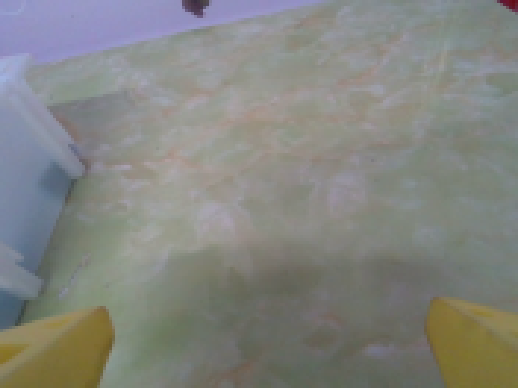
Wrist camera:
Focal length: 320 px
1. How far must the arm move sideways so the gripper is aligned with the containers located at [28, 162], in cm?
14.1 cm left
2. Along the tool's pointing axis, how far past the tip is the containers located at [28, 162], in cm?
around 10.9 cm
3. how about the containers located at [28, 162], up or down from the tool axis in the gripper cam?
up
